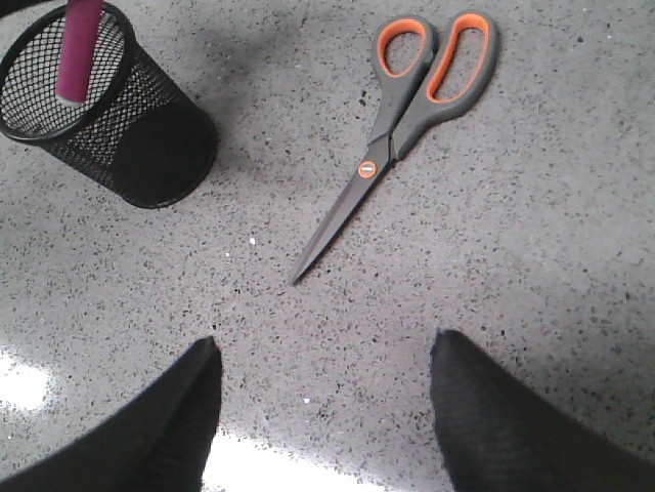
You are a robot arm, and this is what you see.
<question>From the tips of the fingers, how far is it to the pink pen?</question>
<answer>About 18 centimeters</answer>
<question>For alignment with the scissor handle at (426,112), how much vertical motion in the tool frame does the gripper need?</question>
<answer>4 centimeters up</answer>
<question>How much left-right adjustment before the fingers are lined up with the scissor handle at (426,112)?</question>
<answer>6 centimeters right</answer>
